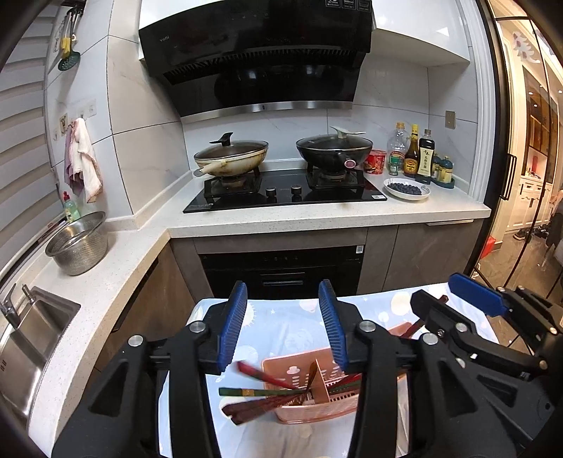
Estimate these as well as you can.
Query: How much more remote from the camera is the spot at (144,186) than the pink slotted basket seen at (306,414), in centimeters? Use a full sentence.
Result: How much farther the spot at (144,186) is than the pink slotted basket seen at (306,414) from the camera: 53 cm.
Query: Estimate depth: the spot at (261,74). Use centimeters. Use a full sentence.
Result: The spot at (261,74) has a depth from the camera of 78 cm.
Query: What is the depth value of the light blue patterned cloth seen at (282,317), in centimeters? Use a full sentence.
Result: The light blue patterned cloth seen at (282,317) is at a depth of 39 cm.
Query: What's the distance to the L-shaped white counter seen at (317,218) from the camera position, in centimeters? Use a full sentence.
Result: The estimated depth of the L-shaped white counter seen at (317,218) from the camera is 64 cm.
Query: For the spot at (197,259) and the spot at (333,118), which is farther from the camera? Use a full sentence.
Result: Between the spot at (197,259) and the spot at (333,118), the more distant from the lens is the spot at (333,118).
